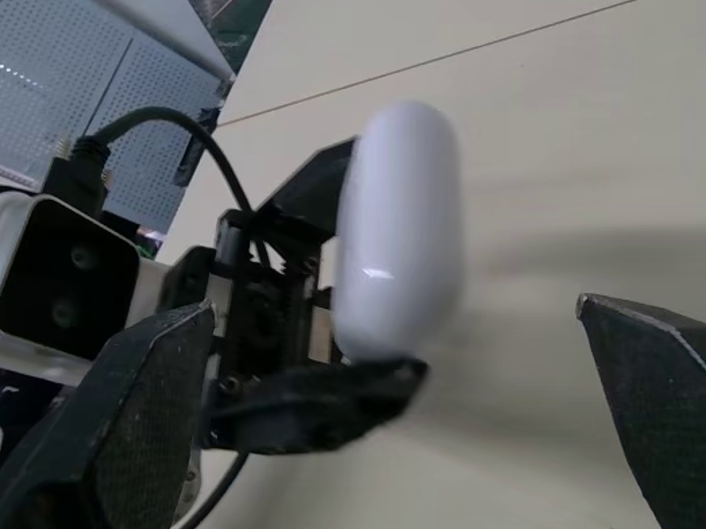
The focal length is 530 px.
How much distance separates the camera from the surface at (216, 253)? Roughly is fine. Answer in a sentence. The depth of the surface at (216, 253) is 7 in.
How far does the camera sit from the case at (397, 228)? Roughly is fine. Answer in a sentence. The case at (397, 228) lies at roughly 4 in from the camera.
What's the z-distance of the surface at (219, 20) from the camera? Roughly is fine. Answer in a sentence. Seen from the camera, the surface at (219, 20) lies at a depth of 43 in.
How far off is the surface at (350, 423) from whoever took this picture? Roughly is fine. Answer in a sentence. The image puts the surface at (350, 423) at a depth of 4 in.
